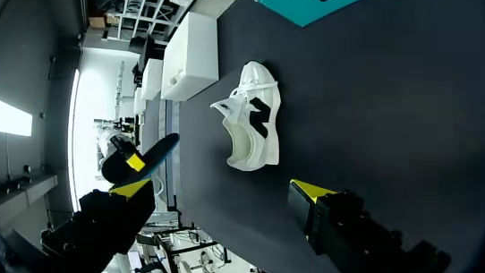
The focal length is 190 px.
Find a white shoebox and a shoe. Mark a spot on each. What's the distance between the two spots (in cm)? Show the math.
White shoebox: at (191, 53), depth ≈ 68.0 cm
Shoe: at (249, 111), depth ≈ 43.7 cm
Gap across the image ≈ 28.7 cm
Depth gap = 68.0 − 43.7 = 24.3 cm
Distance = √(gap across the image² + depth gap²) = √(28.7² + 24.3²) = 37.6 cm
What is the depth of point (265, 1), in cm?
31.5
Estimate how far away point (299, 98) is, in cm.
40.9
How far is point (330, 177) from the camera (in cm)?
32.0
